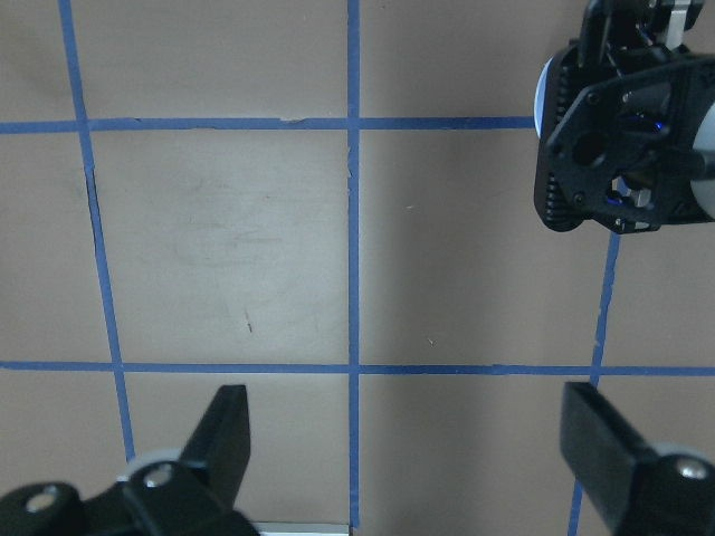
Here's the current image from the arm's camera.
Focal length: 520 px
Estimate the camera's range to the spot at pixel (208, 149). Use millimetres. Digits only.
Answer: 468
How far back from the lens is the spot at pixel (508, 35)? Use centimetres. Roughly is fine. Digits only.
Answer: 43
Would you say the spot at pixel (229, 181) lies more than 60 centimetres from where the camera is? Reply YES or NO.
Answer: NO
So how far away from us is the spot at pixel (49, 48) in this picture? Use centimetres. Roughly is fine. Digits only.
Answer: 45
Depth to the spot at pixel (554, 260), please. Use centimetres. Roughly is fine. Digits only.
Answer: 49
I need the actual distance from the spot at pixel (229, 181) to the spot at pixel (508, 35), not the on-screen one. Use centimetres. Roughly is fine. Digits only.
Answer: 27
